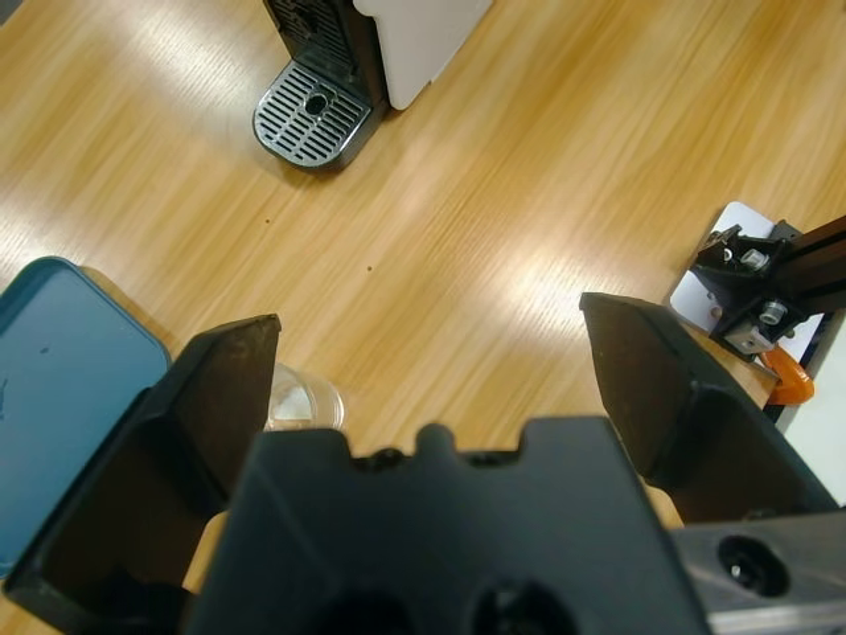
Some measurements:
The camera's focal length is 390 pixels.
What gripper opening do I need for the drip tray at 309,122? Answer: 8.8 cm
Depth reading at the drip tray at 309,122? Answer: 31.8 cm
